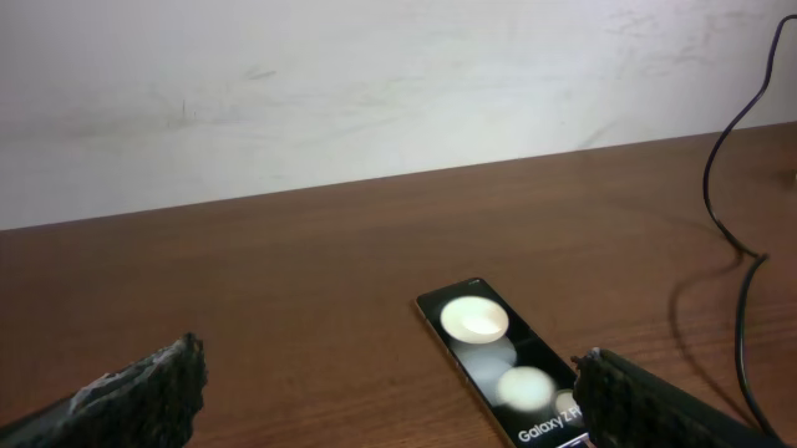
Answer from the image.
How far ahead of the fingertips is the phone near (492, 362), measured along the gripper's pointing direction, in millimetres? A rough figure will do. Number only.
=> 153
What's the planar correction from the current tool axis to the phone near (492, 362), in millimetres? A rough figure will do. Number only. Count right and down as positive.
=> [69, 151]
